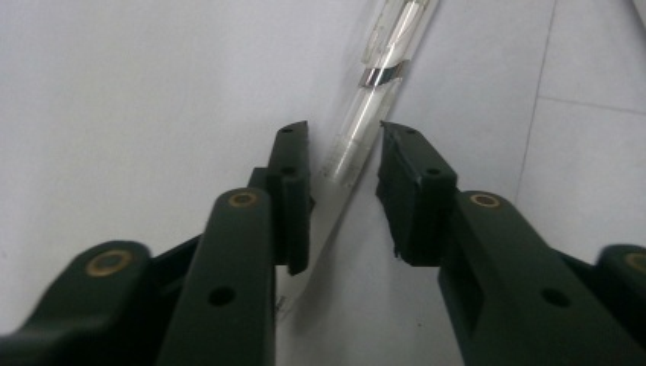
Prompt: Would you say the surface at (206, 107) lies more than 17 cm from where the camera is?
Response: no

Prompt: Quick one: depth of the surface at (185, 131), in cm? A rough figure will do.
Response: 11

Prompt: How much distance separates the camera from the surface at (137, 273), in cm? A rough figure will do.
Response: 6

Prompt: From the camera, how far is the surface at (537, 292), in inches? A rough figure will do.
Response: 2

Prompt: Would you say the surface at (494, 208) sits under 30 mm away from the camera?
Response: no

